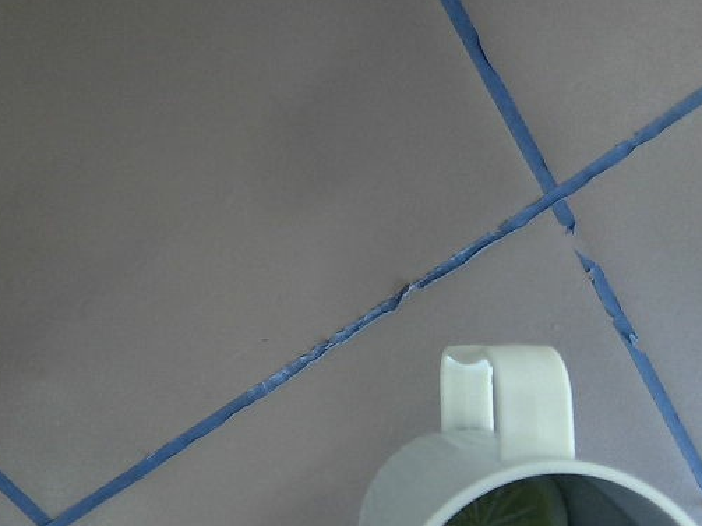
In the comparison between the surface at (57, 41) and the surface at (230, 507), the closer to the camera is the surface at (57, 41).
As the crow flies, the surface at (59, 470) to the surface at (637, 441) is 40.4 cm.
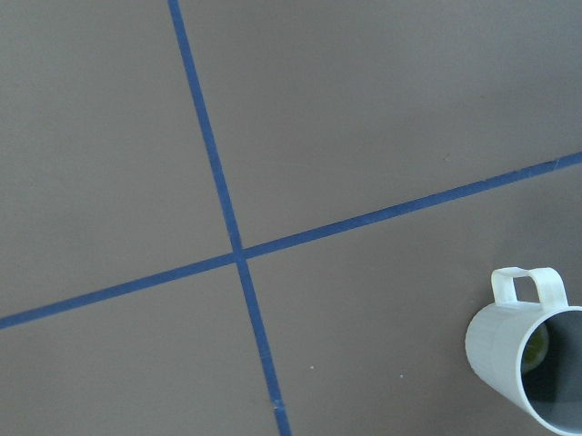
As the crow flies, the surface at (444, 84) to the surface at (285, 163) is 16.8 cm.
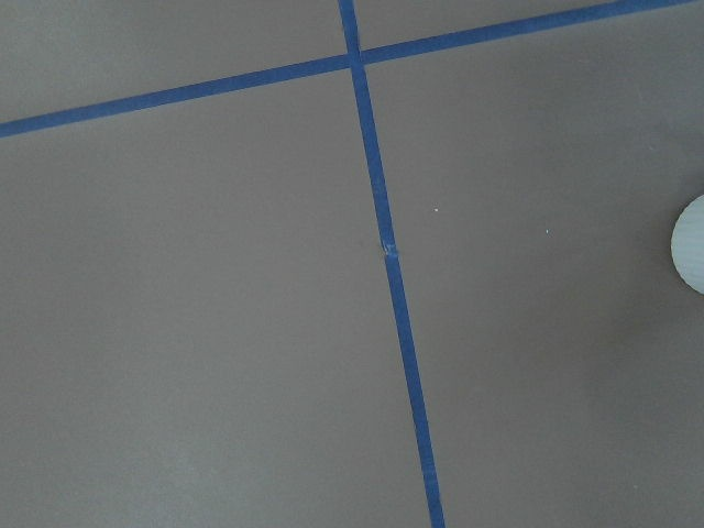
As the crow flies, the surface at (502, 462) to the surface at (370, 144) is 24.8 cm.
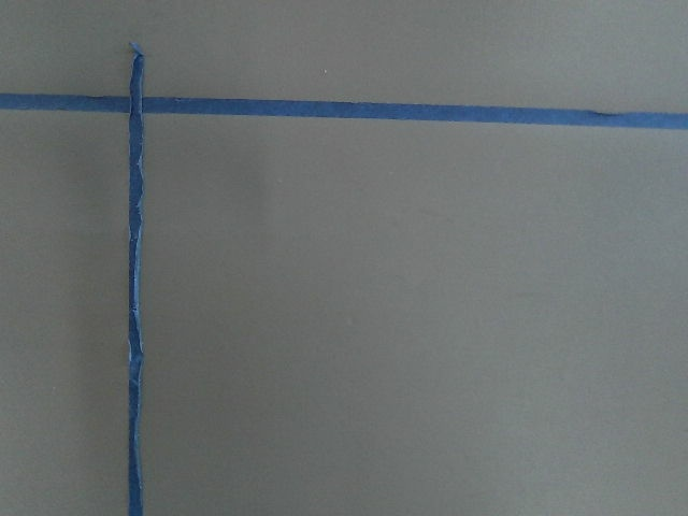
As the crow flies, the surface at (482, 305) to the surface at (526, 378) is 5.8 cm.
